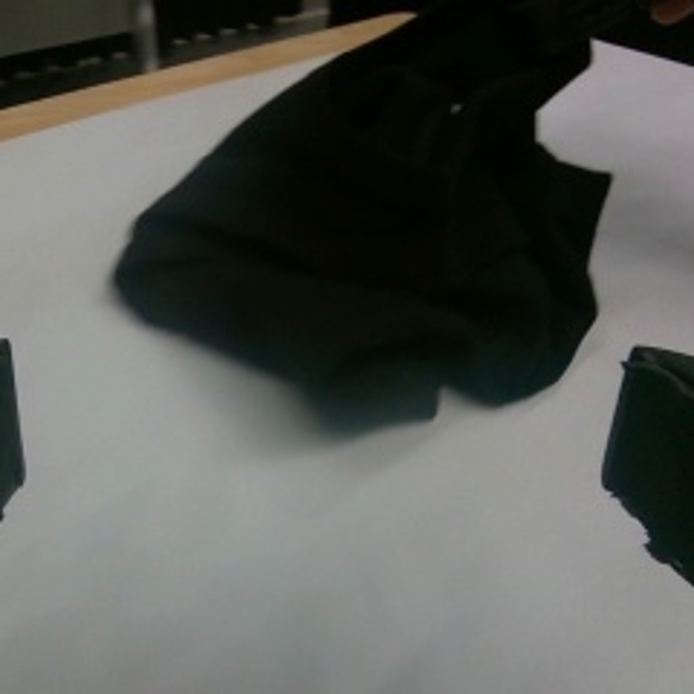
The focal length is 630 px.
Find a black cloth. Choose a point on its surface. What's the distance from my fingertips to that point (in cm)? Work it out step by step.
Where the fingertips would meet: pixel (308, 389), depth ≈ 11.4 cm
Black cloth: pixel (362, 250), depth ≈ 24.9 cm
Forward = object depth - fingertip depth = 24.9 - 11.4 = 13.5 cm
Right of the fingertips ≈ 3.3 cm
Down from the fingertips ≈ -4.6 cm
Straight-line distance = √(forward² + right² + down²) = √(13.5² + 3.3² + (-4.6)²) = 14.6 cm
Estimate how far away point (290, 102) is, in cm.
26.8
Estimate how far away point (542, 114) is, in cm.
41.8
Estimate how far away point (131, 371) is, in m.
0.239
